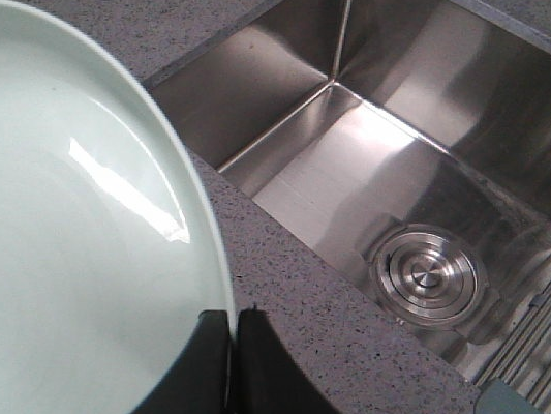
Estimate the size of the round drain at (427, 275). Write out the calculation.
True size ≈ 11.7 cm
Edge pixels: (406, 319), (448, 236)
Size in pixels = √((448 - 406)² + (319 - 236)²) = 93 px
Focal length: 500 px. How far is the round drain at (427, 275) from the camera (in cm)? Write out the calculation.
Distance from the camera = focal length · true size / size in pixels = 500 · 11.7 / 93 = 62.9 cm
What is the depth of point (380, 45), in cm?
65.3
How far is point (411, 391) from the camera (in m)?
0.328
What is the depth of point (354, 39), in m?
0.675
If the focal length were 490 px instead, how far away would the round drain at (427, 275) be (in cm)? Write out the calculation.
Distance from the camera = focal length · true size / size in pixels = 490 · 11.7 / 93 = 61.6 cm
